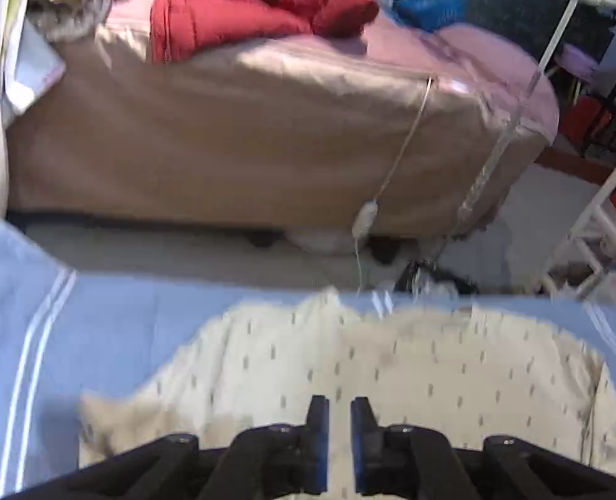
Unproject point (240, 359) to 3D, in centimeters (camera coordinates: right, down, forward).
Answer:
(-5.1, 8.0, 33.3)

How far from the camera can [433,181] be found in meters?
1.08

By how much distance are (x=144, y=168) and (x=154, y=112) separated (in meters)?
0.14

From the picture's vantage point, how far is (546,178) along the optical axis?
2206 mm

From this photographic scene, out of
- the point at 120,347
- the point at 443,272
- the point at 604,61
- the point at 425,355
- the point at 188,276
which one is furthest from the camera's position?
the point at 604,61

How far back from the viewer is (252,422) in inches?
12.01

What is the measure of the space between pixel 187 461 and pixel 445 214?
1.16 m

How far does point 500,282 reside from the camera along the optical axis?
4.844 feet

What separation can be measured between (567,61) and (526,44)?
0.35 meters

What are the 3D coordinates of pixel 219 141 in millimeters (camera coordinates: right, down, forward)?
(-184, -227, 931)

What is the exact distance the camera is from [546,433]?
357 mm

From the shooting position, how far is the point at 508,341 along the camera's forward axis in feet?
1.39

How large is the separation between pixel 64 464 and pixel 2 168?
677mm

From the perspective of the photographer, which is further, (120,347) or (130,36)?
(130,36)

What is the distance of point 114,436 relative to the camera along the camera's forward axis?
0.24 meters

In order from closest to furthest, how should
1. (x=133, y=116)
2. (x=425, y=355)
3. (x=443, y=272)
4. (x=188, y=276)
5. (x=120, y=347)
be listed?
(x=120, y=347)
(x=425, y=355)
(x=133, y=116)
(x=443, y=272)
(x=188, y=276)

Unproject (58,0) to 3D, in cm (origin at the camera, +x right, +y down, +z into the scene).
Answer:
(-44.3, -45.3, 64.1)

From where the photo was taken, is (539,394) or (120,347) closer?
(120,347)

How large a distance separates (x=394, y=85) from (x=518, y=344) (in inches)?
25.67

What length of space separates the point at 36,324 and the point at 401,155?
33.78 inches

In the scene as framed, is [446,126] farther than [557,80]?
No

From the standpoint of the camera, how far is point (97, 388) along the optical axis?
0.30 m

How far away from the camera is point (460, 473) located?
75 mm
